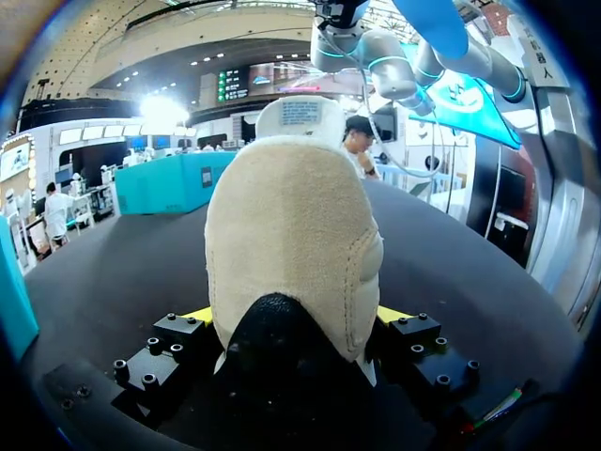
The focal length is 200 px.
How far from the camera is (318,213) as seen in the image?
0.064 meters

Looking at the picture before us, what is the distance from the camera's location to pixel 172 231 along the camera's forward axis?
12.15 inches

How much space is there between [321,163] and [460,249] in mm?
307

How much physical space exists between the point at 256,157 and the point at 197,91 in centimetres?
759.0

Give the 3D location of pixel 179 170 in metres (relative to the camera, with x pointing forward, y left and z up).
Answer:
(0.375, 0.267, 0.134)

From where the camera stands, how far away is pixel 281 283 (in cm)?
6.5

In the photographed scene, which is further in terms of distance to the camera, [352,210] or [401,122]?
[401,122]

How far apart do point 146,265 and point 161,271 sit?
3.6 cm

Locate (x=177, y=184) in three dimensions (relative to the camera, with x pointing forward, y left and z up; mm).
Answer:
(388, 280, 105)

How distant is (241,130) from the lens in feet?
18.665

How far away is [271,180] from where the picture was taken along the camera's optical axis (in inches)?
2.48

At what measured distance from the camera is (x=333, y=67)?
0.353 m

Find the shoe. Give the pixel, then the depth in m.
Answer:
[292, 226], 0.064 m

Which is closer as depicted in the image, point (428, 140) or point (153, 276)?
point (153, 276)

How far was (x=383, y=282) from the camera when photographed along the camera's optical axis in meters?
0.183

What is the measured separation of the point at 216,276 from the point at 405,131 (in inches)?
220.83

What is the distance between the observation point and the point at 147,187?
0.392m

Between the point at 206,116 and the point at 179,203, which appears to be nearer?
the point at 179,203
